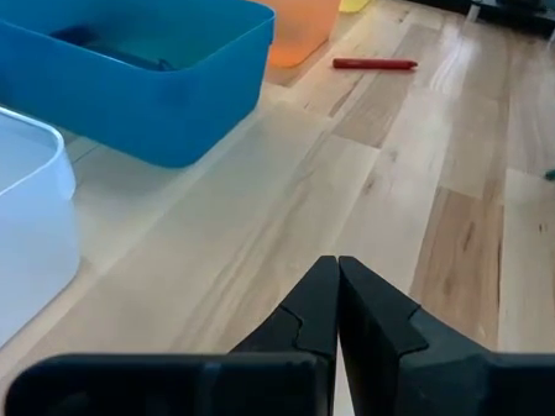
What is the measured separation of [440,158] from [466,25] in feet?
1.026

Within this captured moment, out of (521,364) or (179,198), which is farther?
(179,198)

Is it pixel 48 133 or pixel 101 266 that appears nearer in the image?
pixel 48 133

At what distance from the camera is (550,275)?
0.686ft

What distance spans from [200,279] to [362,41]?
0.336m

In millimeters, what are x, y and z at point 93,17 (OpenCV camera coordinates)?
(-155, -161, 347)

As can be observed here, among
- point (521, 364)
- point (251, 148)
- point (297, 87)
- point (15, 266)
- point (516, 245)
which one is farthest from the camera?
point (297, 87)

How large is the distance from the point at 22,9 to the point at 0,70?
3.14 inches

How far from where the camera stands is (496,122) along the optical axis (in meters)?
0.323

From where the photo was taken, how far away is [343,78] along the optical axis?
14.06 inches

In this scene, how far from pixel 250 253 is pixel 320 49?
0.268 metres

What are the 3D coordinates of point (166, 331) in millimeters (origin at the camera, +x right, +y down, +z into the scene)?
(-48, 54, 178)

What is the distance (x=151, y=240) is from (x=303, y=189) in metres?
0.093

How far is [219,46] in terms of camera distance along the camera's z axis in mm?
312

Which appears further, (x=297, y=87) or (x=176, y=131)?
(x=297, y=87)

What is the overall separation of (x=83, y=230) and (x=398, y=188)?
184 mm

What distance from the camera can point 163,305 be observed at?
18.6 cm

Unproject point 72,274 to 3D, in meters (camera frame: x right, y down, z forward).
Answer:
(-0.093, 0.030, 0.188)

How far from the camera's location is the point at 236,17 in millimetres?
292

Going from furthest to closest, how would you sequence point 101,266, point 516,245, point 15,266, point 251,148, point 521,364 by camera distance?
point 251,148 > point 516,245 > point 101,266 > point 15,266 > point 521,364

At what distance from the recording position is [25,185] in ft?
0.459

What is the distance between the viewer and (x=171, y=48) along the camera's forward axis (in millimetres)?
336

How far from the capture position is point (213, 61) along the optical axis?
0.219 m
